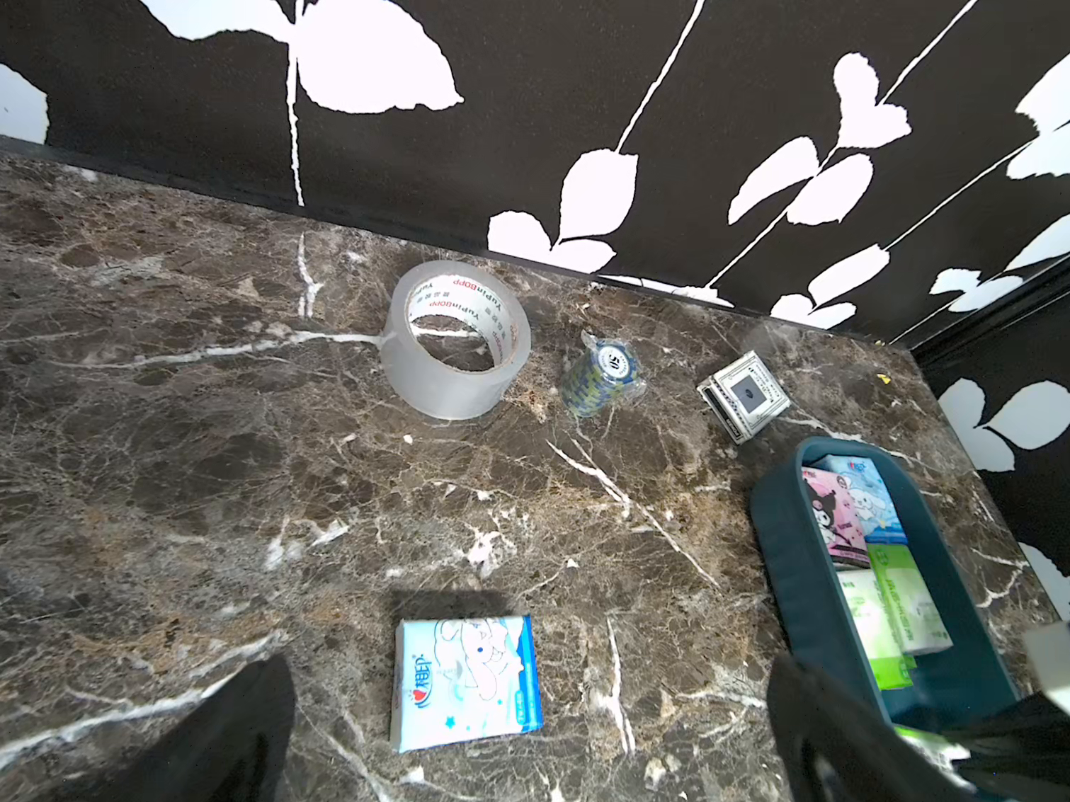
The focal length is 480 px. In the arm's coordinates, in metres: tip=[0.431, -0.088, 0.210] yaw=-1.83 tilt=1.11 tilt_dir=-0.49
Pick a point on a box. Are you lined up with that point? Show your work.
Box: pixel (468, 691)
Where the gripper would land if lowered straight down: (387, 723)
Error right in the image ≈ 0.036 m
Error up in the image ≈ 0.013 m
Image right, in the arm's axes = (cos(yaw), sin(yaw)) = (cos(-1.83), sin(-1.83)) = (-0.256, -0.967)
Image up, in the arm's axes = (-sin(yaw), cos(yaw)) = (0.967, -0.256)
Move = error right × image right + error up × image up = 0.036 × (-0.256, -0.967) + 0.013 × (0.967, -0.256) = (0.003, -0.038) m
Goal = tip + move = (0.431, -0.088) + (0.003, -0.038) = (0.434, -0.126) m
Distance to move = √(0.003² + (-0.038)²) = 0.038 m
Lined up (within 0.02 m)? 0.038 ≥ 0.02, so no
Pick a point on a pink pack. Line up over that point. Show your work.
Pink pack: pixel (827, 485)
Where the gripper would land if lowered straight down: (387, 723)
Error right in the image ≈ 0.314 m
Error up in the image ≈ 0.157 m
Image right, in the arm's axes = (cos(yaw), sin(yaw)) = (cos(-1.83), sin(-1.83)) = (-0.256, -0.967)
Image up, in the arm's axes = (-sin(yaw), cos(yaw)) = (0.967, -0.256)
Move = error right × image right + error up × image up = 0.314 × (-0.256, -0.967) + 0.157 × (0.967, -0.256) = (0.071, -0.344) m
Goal = tip + move = (0.431, -0.088) + (0.071, -0.344) = (0.502, -0.432) m
Distance to move = √(0.071² + (-0.344)²) = 0.351 m
Lined up before moving (within 0.02 m)? 0.351 ≥ 0.02, so no
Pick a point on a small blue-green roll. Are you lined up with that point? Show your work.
Small blue-green roll: pixel (605, 369)
Where the gripper would land if lowered straight down: (387, 723)
Error right in the image ≈ 0.115 m
Error up in the image ≈ 0.210 m
Image right, in the arm's axes = (cos(yaw), sin(yaw)) = (cos(-1.83), sin(-1.83)) = (-0.256, -0.967)
Image up, in the arm's axes = (-sin(yaw), cos(yaw)) = (0.967, -0.256)
Move = error right × image right + error up × image up = 0.115 × (-0.256, -0.967) + 0.210 × (0.967, -0.256) = (0.174, -0.165) m
Goal = tip + move = (0.431, -0.088) + (0.174, -0.165) = (0.605, -0.253) m
Distance to move = √(0.174² + (-0.165)²) = 0.240 m
Lined up (within 0.02 m)? 0.240 ≥ 0.02, so no
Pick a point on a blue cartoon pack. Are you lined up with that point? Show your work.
Blue cartoon pack: pixel (884, 532)
Where the gripper would land if lowered straight down: (387, 723)
Error right in the image ≈ 0.368 m
Error up in the image ≈ 0.129 m
Image right, in the arm's axes = (cos(yaw), sin(yaw)) = (cos(-1.83), sin(-1.83)) = (-0.256, -0.967)
Image up, in the arm's axes = (-sin(yaw), cos(yaw)) = (0.967, -0.256)
Move = error right × image right + error up × image up = 0.368 × (-0.256, -0.967) + 0.129 × (0.967, -0.256) = (0.031, -0.389) m
Goal = tip + move = (0.431, -0.088) + (0.031, -0.389) = (0.462, -0.477) m
Distance to move = √(0.031² + (-0.389)²) = 0.390 m
Lined up (within 0.02 m)? 0.390 ≥ 0.02, so no
